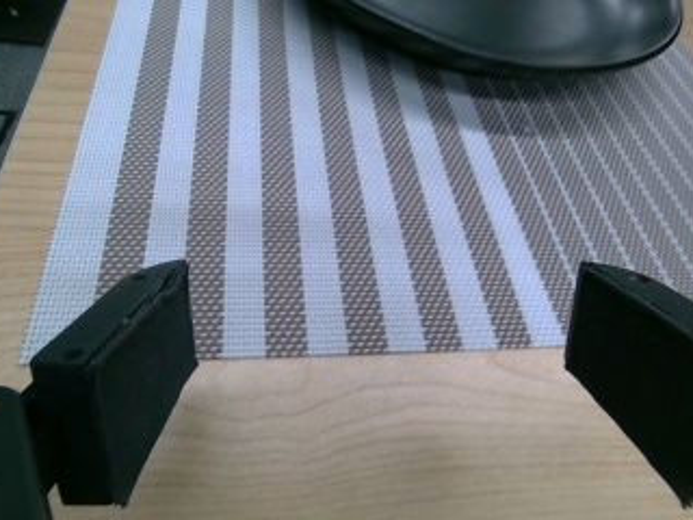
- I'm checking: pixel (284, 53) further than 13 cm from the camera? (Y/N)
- Y
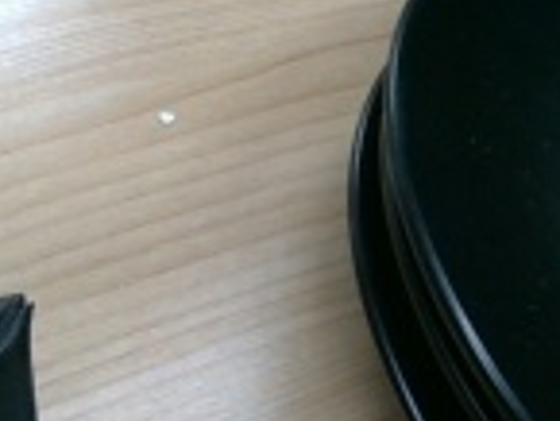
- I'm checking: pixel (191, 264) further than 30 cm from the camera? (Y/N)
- N
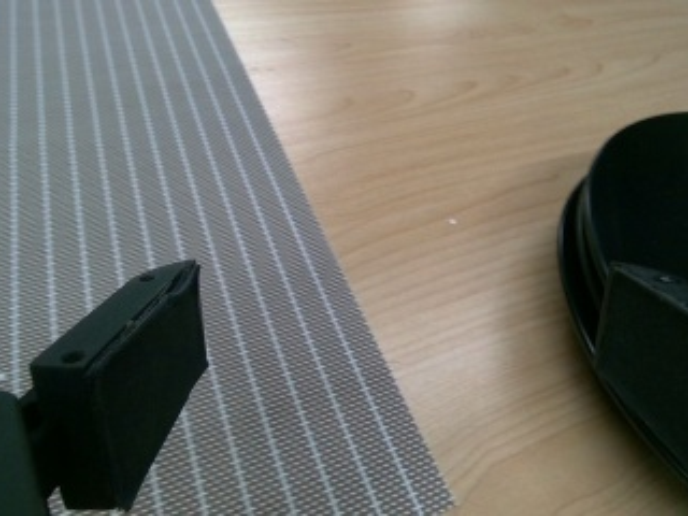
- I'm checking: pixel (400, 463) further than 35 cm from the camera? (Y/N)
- N
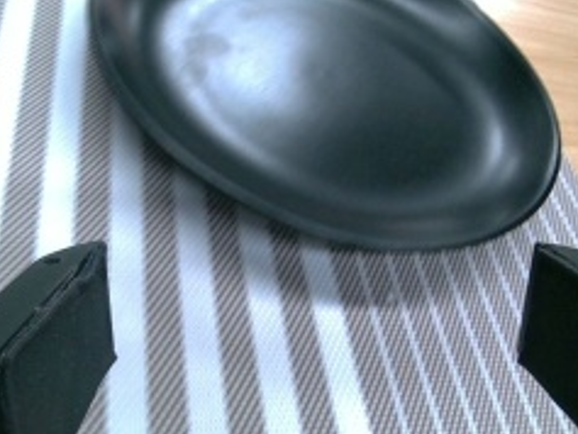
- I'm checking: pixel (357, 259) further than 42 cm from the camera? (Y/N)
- N
